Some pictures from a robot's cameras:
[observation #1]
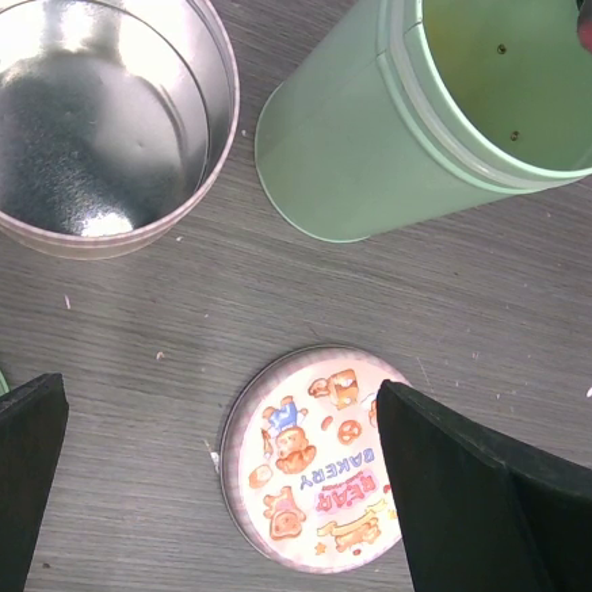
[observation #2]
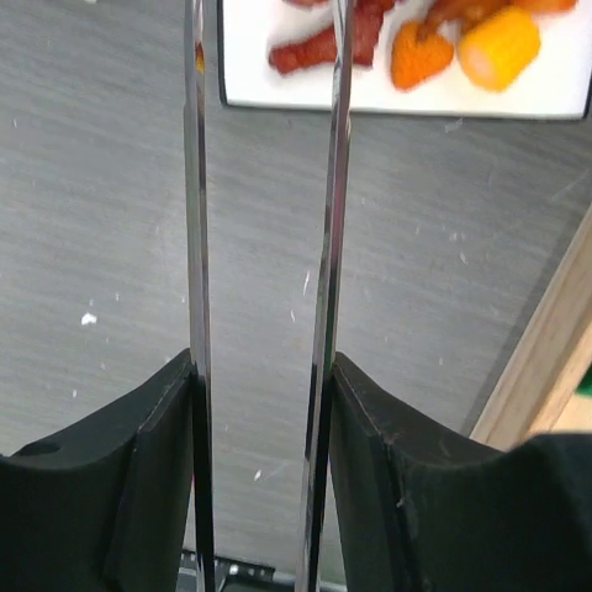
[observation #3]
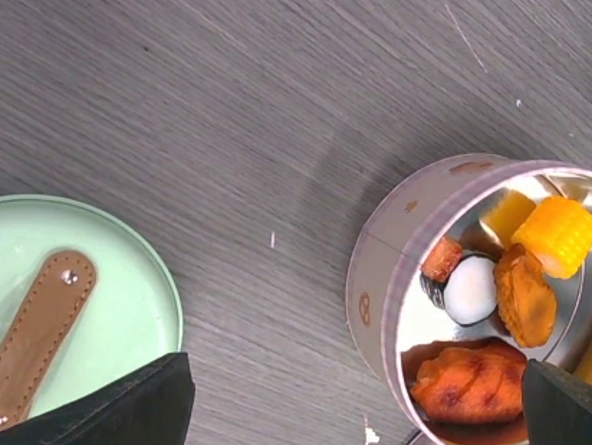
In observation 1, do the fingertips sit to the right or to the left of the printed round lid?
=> left
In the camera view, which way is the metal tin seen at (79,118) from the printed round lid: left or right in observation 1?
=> left
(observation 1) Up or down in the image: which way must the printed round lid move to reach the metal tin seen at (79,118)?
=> up
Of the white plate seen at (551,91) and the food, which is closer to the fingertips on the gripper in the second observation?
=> the food
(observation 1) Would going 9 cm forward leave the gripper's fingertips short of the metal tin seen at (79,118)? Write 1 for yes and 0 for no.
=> 1
